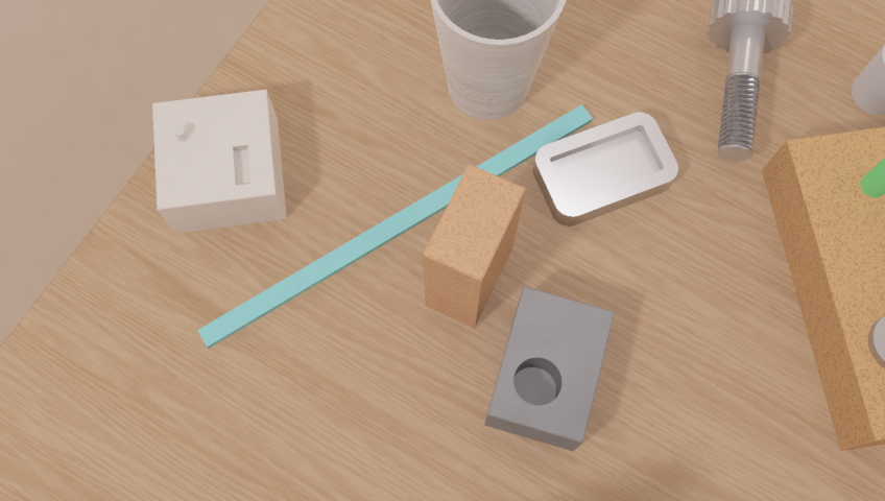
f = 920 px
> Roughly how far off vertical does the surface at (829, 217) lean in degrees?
90 deg
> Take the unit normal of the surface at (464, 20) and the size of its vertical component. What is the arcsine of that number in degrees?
6 deg
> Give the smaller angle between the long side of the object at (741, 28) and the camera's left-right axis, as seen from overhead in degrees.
78 deg
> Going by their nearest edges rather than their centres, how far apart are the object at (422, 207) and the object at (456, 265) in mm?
16 millimeters
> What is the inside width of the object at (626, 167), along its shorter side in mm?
31 millimeters
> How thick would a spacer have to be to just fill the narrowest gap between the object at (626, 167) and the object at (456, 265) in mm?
31 millimeters
